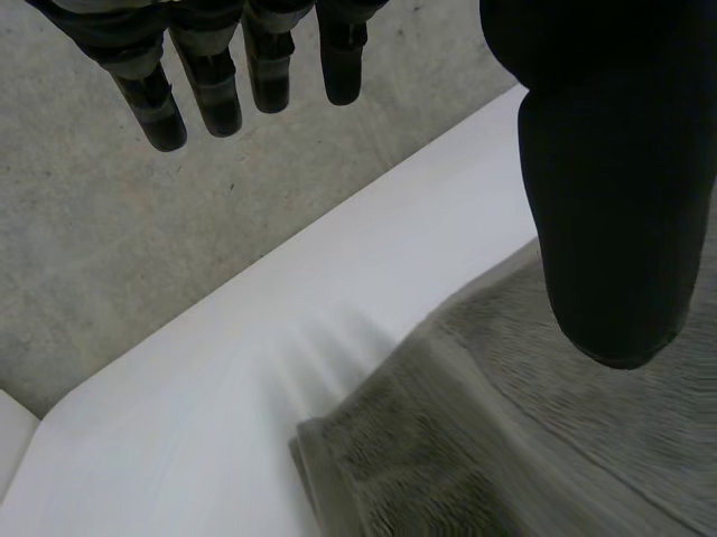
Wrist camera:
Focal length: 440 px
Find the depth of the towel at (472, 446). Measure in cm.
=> 20 centimetres
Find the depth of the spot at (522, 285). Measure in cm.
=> 28 centimetres
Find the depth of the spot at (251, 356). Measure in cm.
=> 38 centimetres
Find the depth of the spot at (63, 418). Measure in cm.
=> 49 centimetres
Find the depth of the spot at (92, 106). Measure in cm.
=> 48 centimetres
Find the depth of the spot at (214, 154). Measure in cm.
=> 55 centimetres
